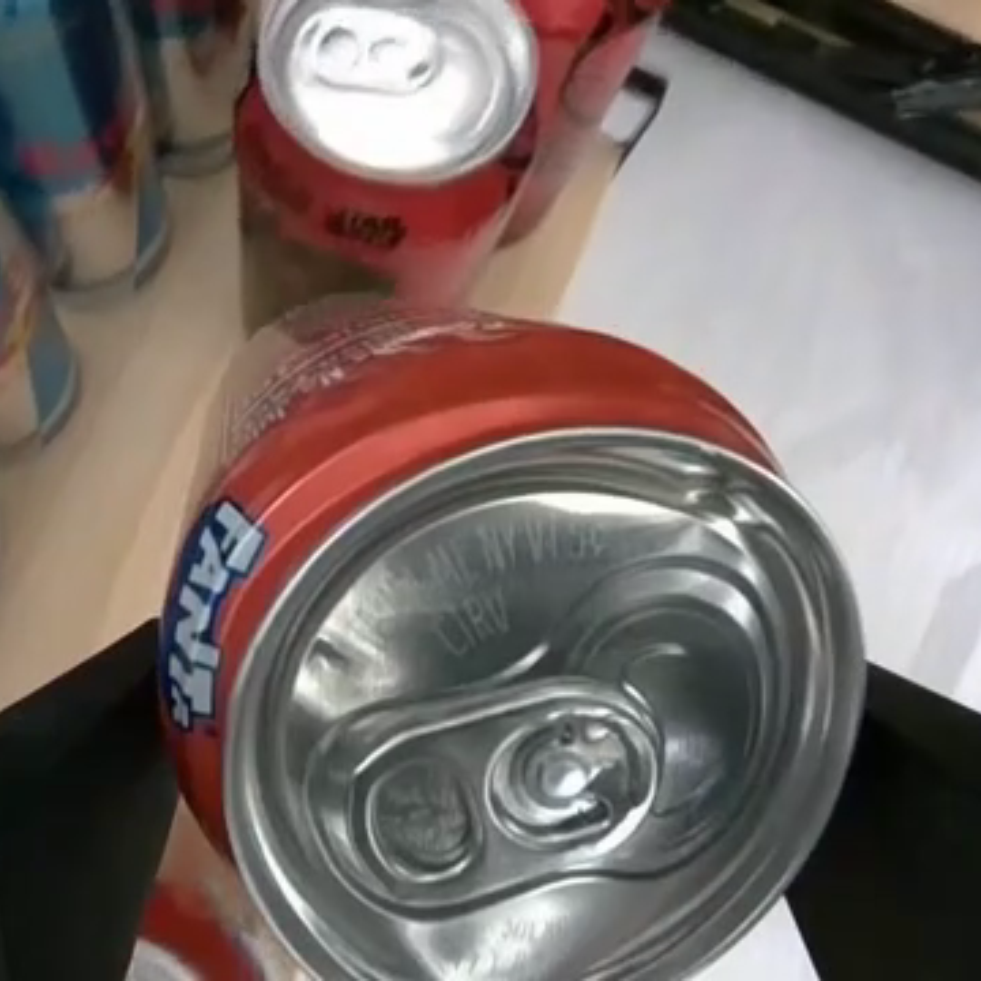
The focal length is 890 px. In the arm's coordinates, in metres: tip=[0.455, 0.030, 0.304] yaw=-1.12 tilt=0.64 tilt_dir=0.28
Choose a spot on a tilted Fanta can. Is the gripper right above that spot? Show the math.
Tilted Fanta can: pixel (516, 655)
Spot straight below the gripper: (441, 652)
Gap right in the image ≈ -0.002 m
Gap up in the image ≈ -0.005 m
Image right, in the arm's axes = (cos(yaw), sin(yaw)) = (cos(-1.12), sin(-1.12)) = (0.436, -0.900)
Image up, in the arm's axes = (-sin(yaw), cos(yaw)) = (0.900, 0.436)
Move = gap right · image right + gap up · image up = -0.002 · (0.436, -0.900) + (-0.005) · (0.900, 0.436) = (-0.005, 0.000) m
New position = tip + move = (0.455, 0.030) + (-0.005, 0.000) = (0.450, 0.030) m
Distance to move = √((-0.005)² + 0.000²) = 0.005 m
Lined up (within 0.02 m)? 0.005 < 0.02, so yes
